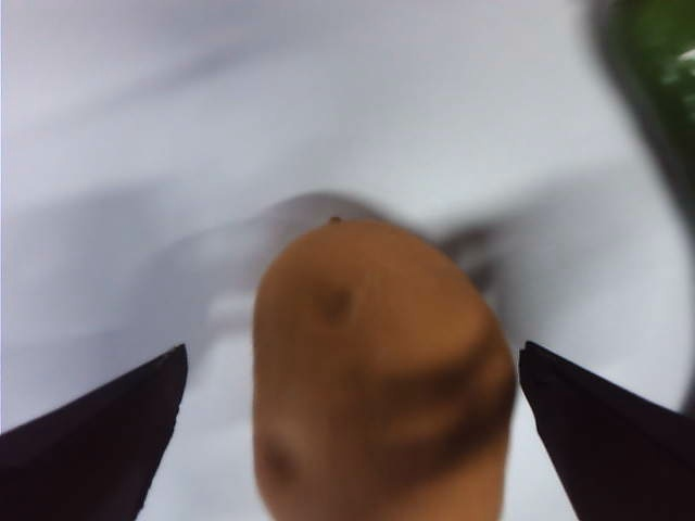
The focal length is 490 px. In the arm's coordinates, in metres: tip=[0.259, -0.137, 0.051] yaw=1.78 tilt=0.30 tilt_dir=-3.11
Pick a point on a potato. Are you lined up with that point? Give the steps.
Potato: pixel (380, 380)
Spot straight below the gripper: (355, 360)
Gap right in the image ~ 0.004 m
Gap up in the image ~ 0.003 m
Image right, in the arm's axes = (cos(yaw), sin(yaw)) = (cos(1.78), sin(1.78)) = (-0.208, 0.978)
Image up, in the arm's axes = (-sin(yaw), cos(yaw)) = (-0.978, -0.208)
Move = gap right * image right + gap up * image up = 0.004 * (-0.208, 0.978) + 0.003 * (-0.978, -0.208) = (-0.004, 0.003) m
Goal = tip + move = (0.259, -0.137) + (-0.004, 0.003) = (0.255, -0.134) m
Distance to move = sqrt((-0.004)**2 + 0.003**2) = 0.005 m
Lined up (within 0.02 m)? 0.005 < 0.02, so yes
